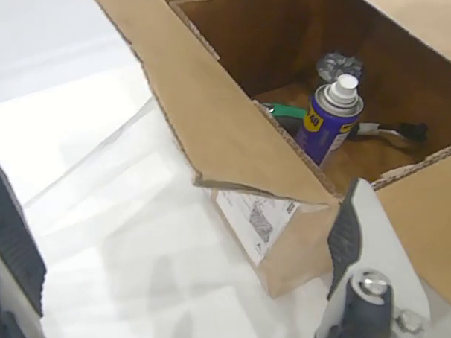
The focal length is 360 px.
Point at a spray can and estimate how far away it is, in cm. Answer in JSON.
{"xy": [332, 116], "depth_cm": 31.9}
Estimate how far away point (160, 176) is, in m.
0.399
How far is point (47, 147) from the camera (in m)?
0.417
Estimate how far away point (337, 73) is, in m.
0.409
